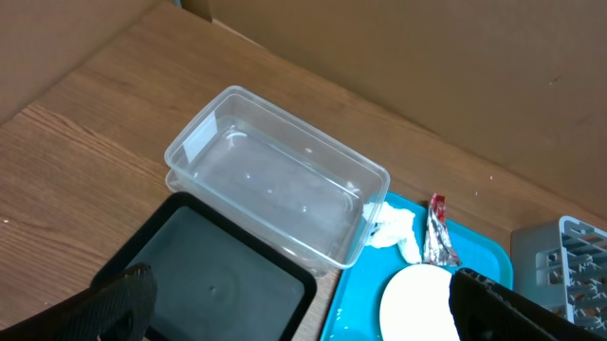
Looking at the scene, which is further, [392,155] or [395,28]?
[392,155]

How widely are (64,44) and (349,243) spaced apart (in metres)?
0.616

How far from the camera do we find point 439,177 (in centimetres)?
66.1

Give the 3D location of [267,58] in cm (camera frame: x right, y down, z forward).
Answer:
(-8.4, -26.2, 71.0)

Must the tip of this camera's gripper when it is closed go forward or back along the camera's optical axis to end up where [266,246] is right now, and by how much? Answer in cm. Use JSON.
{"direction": "forward", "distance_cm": 39.5}

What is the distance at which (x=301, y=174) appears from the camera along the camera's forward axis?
584 millimetres

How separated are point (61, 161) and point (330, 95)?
0.524 metres

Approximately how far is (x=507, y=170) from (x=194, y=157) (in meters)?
0.688

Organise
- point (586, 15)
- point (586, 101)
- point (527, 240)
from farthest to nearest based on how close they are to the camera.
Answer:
point (527, 240), point (586, 101), point (586, 15)

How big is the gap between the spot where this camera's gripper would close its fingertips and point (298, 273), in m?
0.413

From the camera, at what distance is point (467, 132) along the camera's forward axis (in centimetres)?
67.6

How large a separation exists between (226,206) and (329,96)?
372mm

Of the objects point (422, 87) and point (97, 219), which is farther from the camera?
point (422, 87)

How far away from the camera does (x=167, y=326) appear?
42.6 cm

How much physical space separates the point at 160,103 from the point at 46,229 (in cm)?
27.9

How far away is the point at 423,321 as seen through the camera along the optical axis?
506 millimetres

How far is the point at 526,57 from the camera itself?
504 millimetres

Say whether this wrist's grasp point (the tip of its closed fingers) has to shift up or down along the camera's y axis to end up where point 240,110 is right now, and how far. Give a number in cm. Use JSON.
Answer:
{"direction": "up", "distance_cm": 14.5}

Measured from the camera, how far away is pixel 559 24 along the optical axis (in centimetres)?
45.0

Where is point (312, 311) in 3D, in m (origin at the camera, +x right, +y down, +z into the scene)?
(0.013, 0.217, 0.478)

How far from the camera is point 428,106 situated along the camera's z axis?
668 mm

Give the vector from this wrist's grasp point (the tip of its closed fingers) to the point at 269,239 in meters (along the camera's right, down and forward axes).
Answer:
(-0.051, 0.067, 0.366)

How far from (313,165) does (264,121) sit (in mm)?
122

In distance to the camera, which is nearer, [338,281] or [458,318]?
[458,318]

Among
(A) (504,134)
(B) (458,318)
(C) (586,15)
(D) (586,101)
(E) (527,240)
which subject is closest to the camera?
(B) (458,318)

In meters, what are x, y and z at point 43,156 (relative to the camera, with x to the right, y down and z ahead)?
(-0.427, -0.024, 0.498)

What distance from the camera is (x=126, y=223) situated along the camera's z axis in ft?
1.575
